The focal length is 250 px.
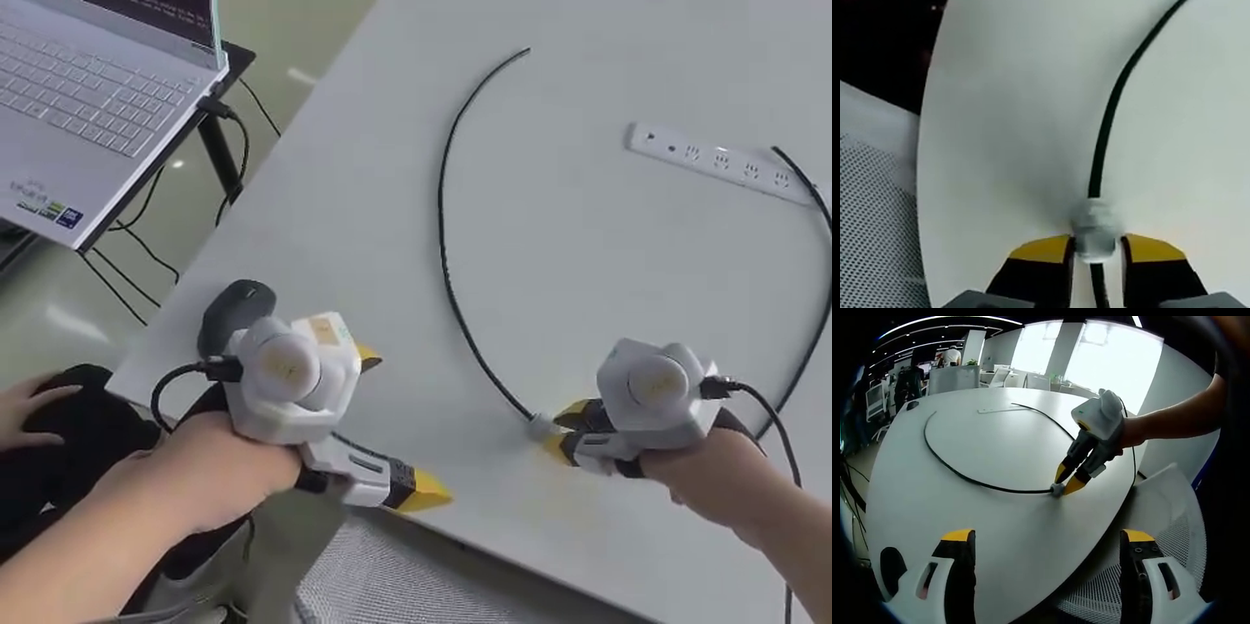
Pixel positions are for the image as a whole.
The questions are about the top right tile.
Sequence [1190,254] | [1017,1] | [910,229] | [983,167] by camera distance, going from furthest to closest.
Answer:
[1017,1] > [910,229] > [983,167] > [1190,254]

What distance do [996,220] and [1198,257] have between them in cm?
11.8

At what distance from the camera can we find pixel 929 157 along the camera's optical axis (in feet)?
0.631

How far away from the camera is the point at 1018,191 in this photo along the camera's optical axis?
0.513 ft

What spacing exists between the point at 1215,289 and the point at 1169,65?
5.96 inches

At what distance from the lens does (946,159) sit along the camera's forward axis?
0.186m

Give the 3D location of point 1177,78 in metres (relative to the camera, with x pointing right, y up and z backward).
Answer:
(0.091, 0.051, -0.150)

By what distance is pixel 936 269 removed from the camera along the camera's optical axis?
0.501ft

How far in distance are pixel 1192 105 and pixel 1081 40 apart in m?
0.106

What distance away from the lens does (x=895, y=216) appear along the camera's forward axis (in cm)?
19.1

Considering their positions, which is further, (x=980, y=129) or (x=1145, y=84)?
(x=980, y=129)

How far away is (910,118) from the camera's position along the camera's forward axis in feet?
0.767

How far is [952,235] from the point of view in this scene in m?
0.159

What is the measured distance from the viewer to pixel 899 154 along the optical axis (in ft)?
0.710

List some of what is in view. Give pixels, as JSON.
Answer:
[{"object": "cable gland", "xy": [1097, 230]}]

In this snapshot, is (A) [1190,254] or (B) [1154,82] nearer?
(A) [1190,254]

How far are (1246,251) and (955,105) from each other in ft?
0.770

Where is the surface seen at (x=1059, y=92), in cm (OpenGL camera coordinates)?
(1.0, 4.4, -17.6)
